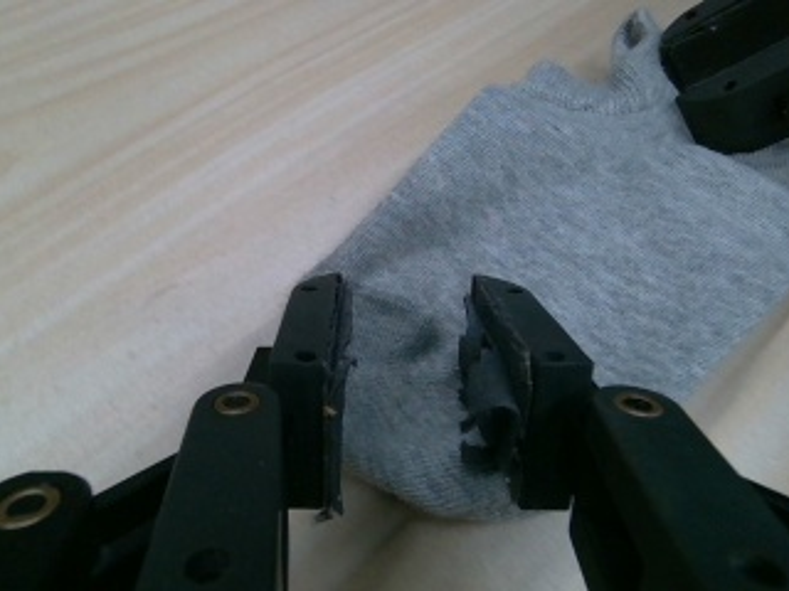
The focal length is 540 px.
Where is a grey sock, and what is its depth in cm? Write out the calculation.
Pixel: (568, 198)
Opposite edges: (434, 146), (691, 390)
Size in the image = √((691 - 434)² + (390 - 146)²) = 354 px
Actual size ≈ 7.9 cm
Depth = focal length × actual size / size in the image = 540 × 7.9 / 354 = 12.1 cm
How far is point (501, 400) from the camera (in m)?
0.077
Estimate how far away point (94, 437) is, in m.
0.108
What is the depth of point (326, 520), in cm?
10.4
